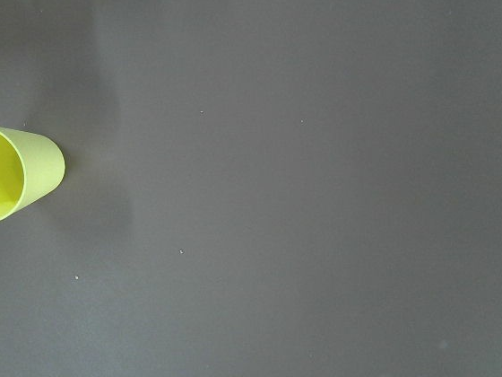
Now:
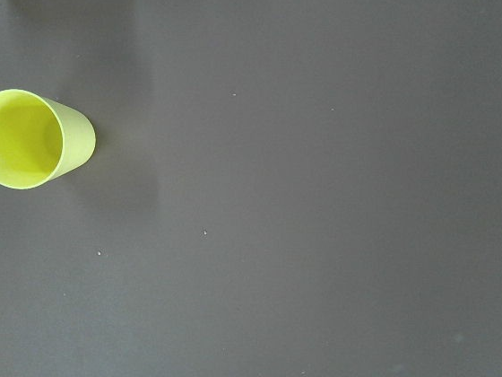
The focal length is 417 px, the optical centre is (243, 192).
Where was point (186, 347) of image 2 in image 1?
[169, 367]
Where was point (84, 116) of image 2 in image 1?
[51, 141]
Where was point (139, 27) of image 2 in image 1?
[101, 48]
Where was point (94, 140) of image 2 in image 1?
[63, 164]
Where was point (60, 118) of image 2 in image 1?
[20, 150]
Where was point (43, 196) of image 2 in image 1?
[17, 223]
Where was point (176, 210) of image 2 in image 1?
[150, 231]
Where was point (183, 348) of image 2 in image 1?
[167, 368]
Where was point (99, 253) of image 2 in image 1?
[76, 278]
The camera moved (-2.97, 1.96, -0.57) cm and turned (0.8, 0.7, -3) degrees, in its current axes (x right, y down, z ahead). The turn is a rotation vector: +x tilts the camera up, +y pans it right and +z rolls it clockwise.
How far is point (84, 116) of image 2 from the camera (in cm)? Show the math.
Same point in image 1: (51, 141)
Lens distortion: small
Without the rotation = (51, 141) rotated by (-0.8, -0.7, 3) degrees = (48, 136)
Disparity in x = 48 - 84 = -36 px
Pixels from centre = 48 - 243 = -195 px
Depth = (focal length × move right - pixels from centre × move ahead) / disparity = (417 × (-2.97) - (-195) × (-0.57)) / (-36) = (-1238.49 - 111.15) / (-36) = -1349.64 / (-36) = 37.5 cm
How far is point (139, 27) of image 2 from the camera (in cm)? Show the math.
Same point in image 1: (101, 48)
Lens distortion: small
Without the rotation = (101, 48) rotated by (-0.8, -0.7, 3) degrees = (104, 47)
Disparity in x = 104 - 139 = -35 px
Pixels from centre = 104 - 243 = -139 px
Depth = (focal length × move right - pixels from centre × move ahead) / disparity = (417 × (-2.97) - (-139) × (-0.57)) / (-35) = (-1238.49 - 79.23) / (-35) = -1317.72 / (-35) = 37.6 cm
